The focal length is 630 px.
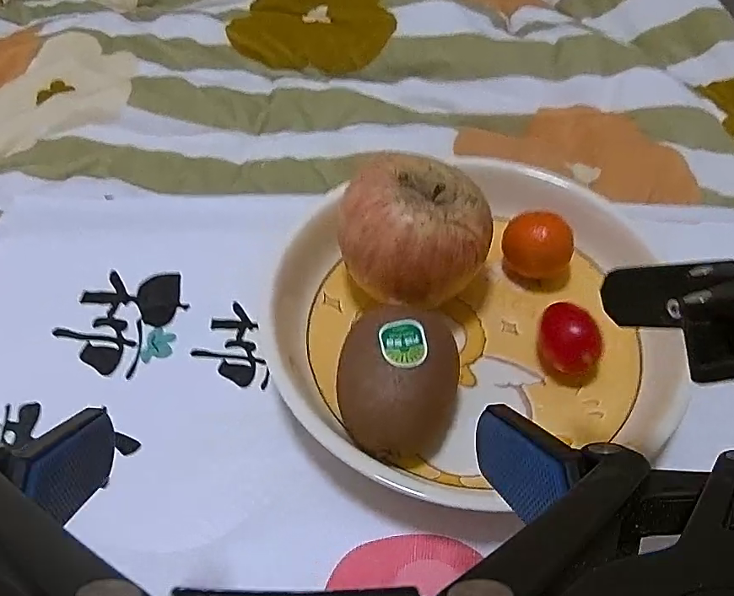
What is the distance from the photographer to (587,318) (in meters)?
0.27

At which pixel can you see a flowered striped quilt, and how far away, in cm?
(305, 77), 80.9 cm

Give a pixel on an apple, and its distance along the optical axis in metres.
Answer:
(414, 228), 0.254 metres

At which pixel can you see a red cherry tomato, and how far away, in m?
[568, 342], 0.262 m

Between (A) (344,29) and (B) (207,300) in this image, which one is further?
(A) (344,29)

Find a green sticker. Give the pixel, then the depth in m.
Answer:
(402, 345), 0.239 m

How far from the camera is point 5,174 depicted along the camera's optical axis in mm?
683

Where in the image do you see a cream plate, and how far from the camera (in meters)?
[655, 404], 0.245 meters

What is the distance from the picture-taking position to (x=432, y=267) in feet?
0.85

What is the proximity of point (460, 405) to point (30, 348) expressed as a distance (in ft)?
0.70

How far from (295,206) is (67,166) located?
461 millimetres

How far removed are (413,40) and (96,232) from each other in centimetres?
57.1

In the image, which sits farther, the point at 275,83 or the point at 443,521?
the point at 275,83

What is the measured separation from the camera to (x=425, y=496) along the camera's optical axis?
21.0 cm

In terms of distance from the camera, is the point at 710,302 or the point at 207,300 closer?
the point at 710,302

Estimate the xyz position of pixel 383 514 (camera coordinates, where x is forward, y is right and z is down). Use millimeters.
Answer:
(240, 8, 86)

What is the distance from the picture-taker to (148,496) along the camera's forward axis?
0.24 meters

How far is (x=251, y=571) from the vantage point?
0.732 feet

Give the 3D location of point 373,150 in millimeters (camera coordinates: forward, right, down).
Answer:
(677, 8, -161)

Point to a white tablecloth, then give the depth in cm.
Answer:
(170,430), 26.3 cm

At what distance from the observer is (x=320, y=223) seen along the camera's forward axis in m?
0.30

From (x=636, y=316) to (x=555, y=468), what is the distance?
9.0 centimetres

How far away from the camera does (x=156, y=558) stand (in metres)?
0.22
